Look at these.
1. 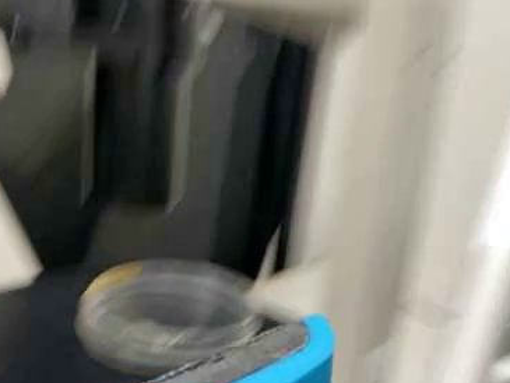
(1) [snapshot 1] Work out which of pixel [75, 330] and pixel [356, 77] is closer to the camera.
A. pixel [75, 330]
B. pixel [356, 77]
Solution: B
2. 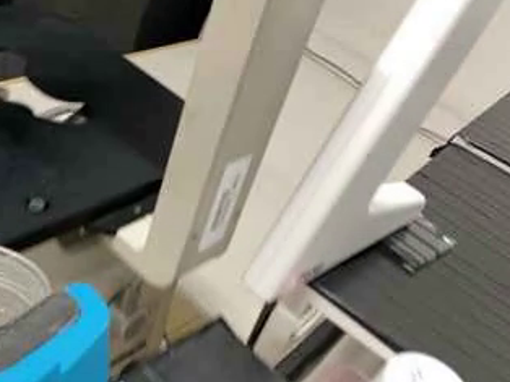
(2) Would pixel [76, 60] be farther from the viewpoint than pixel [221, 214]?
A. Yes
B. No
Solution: A
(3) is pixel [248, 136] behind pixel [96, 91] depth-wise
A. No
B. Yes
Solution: A
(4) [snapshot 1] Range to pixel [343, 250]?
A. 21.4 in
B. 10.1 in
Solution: B
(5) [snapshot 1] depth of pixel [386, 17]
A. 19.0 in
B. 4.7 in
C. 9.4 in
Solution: C
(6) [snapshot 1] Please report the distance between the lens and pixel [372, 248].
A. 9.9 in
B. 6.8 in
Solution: A
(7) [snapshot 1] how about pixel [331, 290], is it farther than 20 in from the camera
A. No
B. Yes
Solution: A
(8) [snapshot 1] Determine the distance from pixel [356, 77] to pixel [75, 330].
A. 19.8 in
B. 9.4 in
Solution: B
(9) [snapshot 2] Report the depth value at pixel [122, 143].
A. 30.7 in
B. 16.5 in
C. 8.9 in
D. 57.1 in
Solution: B
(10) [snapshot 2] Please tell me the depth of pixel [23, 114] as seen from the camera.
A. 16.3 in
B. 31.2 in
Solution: A
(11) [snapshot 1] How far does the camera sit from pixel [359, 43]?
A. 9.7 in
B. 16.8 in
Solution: A
